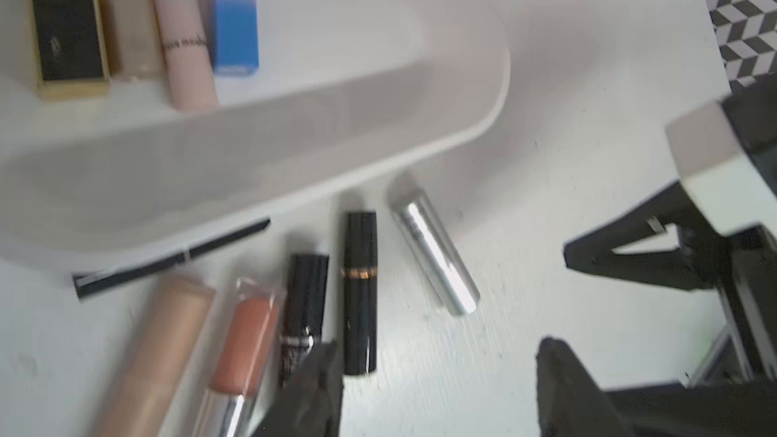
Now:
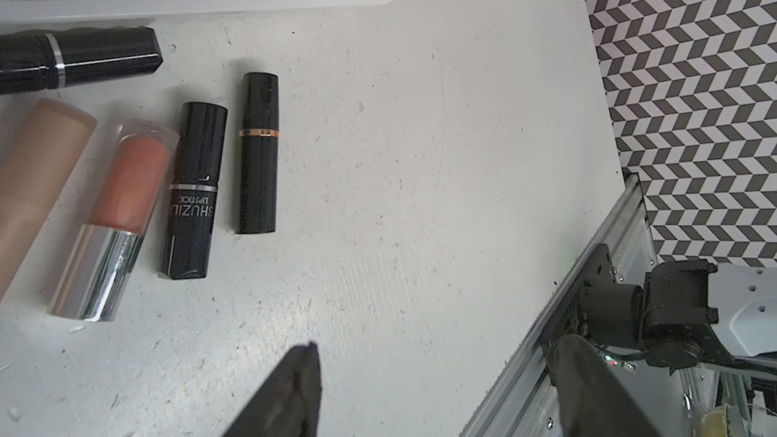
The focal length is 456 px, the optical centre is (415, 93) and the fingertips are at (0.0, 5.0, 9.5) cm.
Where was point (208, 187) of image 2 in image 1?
[313, 339]
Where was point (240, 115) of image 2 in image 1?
[342, 255]
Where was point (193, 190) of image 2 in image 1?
[297, 344]
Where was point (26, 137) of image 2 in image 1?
[158, 320]
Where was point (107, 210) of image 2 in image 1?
[225, 376]
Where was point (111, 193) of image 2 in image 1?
[228, 360]
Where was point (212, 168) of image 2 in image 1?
[315, 319]
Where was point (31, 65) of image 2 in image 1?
[166, 260]
